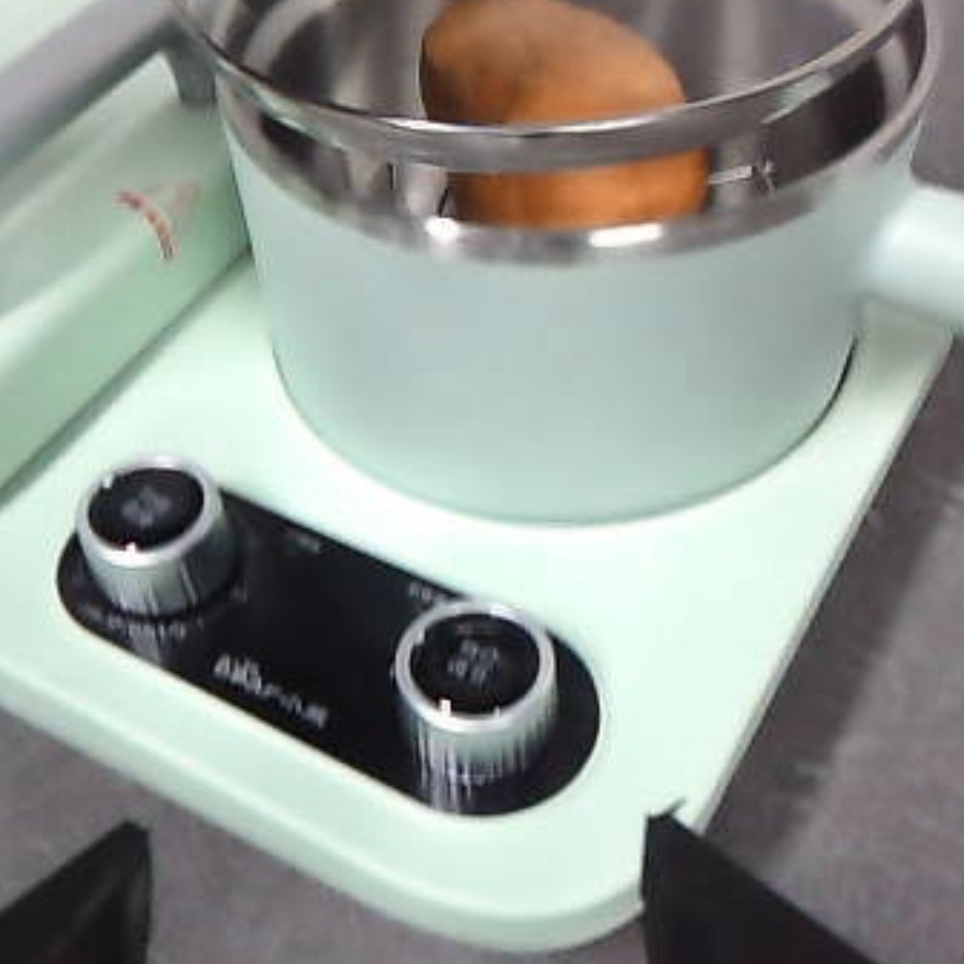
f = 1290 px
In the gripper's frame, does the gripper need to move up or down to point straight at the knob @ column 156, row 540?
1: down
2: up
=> 1
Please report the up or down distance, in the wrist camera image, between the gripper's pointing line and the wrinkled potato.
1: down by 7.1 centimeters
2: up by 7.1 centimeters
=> 2
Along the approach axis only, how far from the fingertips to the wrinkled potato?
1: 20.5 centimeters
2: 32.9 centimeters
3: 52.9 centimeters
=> 1
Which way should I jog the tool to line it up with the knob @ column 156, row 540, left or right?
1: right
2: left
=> 2
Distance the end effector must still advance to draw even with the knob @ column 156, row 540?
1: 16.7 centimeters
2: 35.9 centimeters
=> 1
